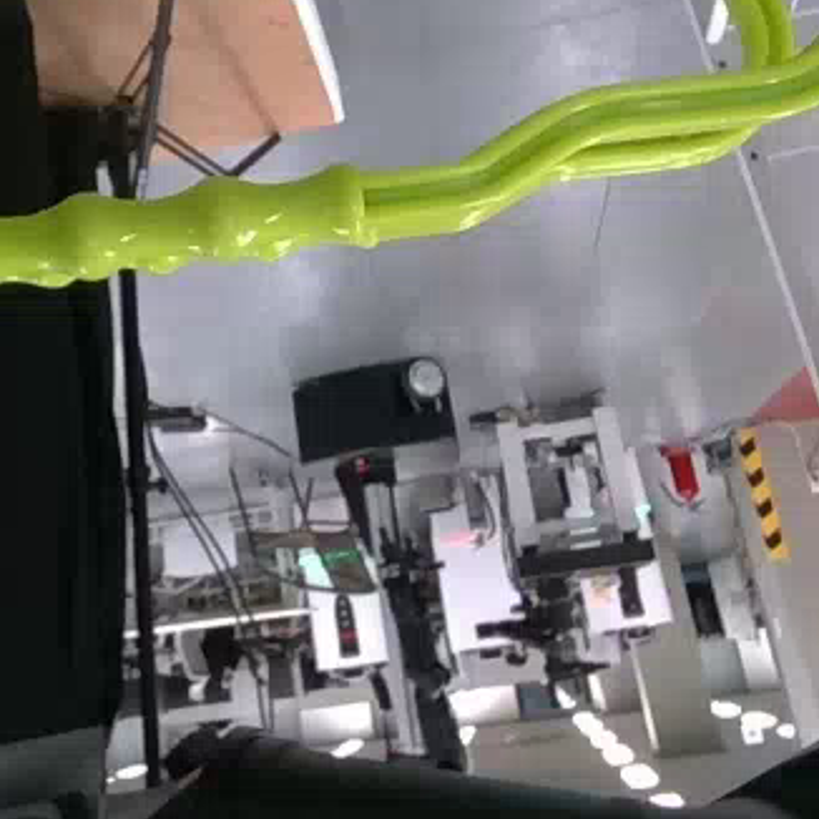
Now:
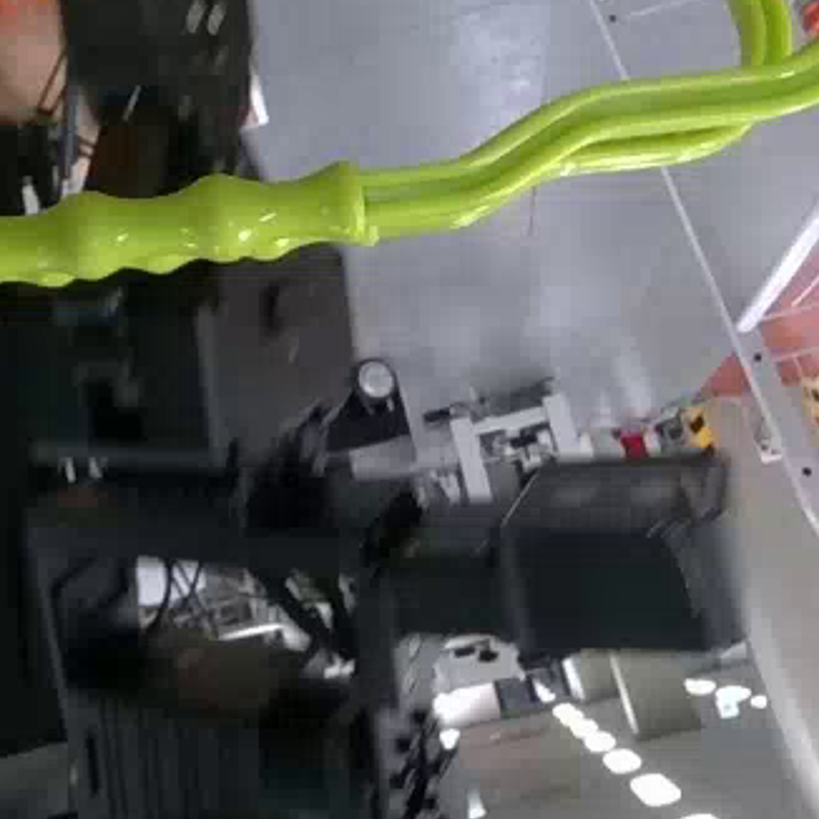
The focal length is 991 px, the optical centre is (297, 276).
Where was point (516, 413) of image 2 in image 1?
[564, 422]
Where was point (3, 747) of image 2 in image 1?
[41, 726]
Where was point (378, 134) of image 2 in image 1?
[451, 137]
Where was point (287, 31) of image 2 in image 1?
[370, 30]
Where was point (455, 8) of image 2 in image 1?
[542, 18]
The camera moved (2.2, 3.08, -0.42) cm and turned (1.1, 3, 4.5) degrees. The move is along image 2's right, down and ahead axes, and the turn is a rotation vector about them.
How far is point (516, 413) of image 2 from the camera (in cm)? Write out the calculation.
Same point in image 1: (564, 422)
Lens distortion: small
With the camera's turn undone = (564, 422) rotated by (-1.1, -3, -4.5) degrees = (521, 420)
Parallax in y = 420 - 413 = 7 px, too small to triangulate
Depth ≈ 467.8 cm
